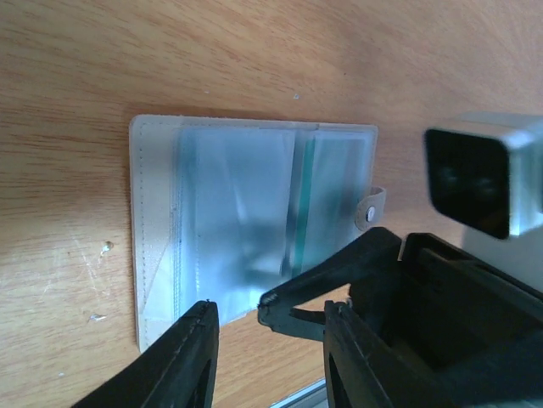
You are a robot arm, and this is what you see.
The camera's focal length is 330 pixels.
whats the distance gripper tips -> the card holder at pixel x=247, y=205
Report lengths in cm. Return JSON.
Answer:
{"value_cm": 7.5}
